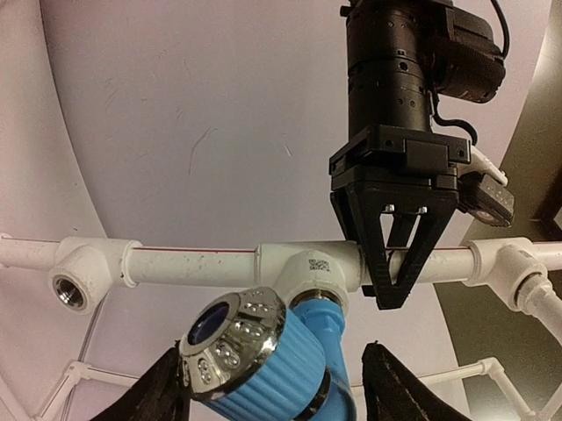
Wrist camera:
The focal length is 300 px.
depth of the spot at pixel <29, 286>
Options: 19 centimetres | 13 centimetres | 27 centimetres | 40 centimetres
40 centimetres

Is the spot at pixel <43, 163> or is the spot at pixel <376, 144> the farther one from the camera?
Options: the spot at pixel <43, 163> | the spot at pixel <376, 144>
the spot at pixel <43, 163>

The spot at pixel <176, 91> and the spot at pixel <193, 367>: which of them is farther from the lens?
Options: the spot at pixel <193, 367> | the spot at pixel <176, 91>
the spot at pixel <176, 91>

How far off is the spot at pixel <211, 57> from whoever took this picture?
Options: 46 centimetres | 65 centimetres | 91 centimetres
46 centimetres

Depth of the spot at pixel <34, 236> from the viewer?
Options: 26 centimetres | 42 centimetres | 117 centimetres | 70 centimetres
42 centimetres

Please estimate how far the spot at pixel <34, 236> lies from the spot at pixel <211, 57>.
Options: 12 centimetres | 45 centimetres | 23 centimetres | 7 centimetres
45 centimetres

I'm wondering how far the spot at pixel <29, 286> is from the spot at pixel <376, 144>.
Options: 57 centimetres | 183 centimetres | 326 centimetres | 102 centimetres
57 centimetres

Can you measure the spot at pixel <43, 163> to the spot at pixel <193, 367>?
Options: 100 centimetres | 56 centimetres
56 centimetres

